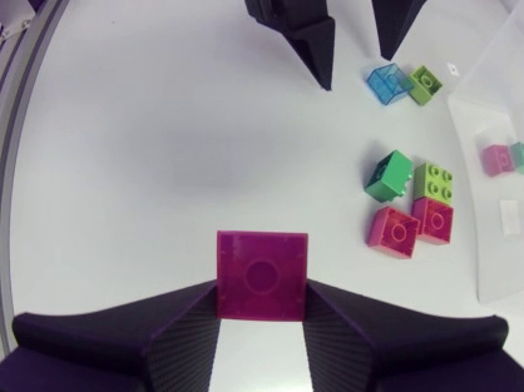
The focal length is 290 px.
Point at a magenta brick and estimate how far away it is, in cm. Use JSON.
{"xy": [261, 264], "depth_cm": 9.7}
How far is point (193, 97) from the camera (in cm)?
22.9
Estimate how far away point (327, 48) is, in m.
0.17
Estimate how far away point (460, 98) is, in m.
0.26
